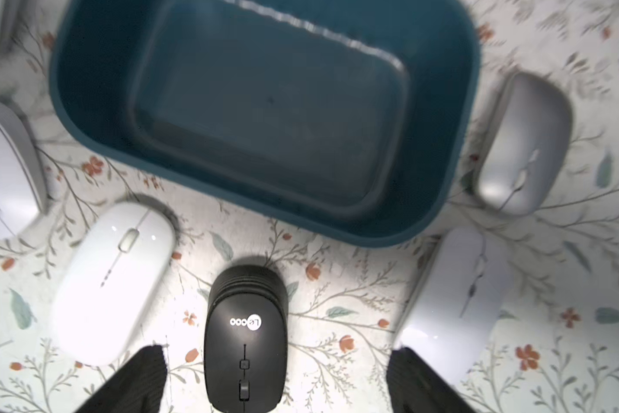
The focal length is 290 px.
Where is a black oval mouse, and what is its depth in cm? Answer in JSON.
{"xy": [246, 337], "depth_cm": 18.3}
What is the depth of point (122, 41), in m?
0.208
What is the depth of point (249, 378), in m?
0.184
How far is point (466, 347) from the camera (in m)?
0.204
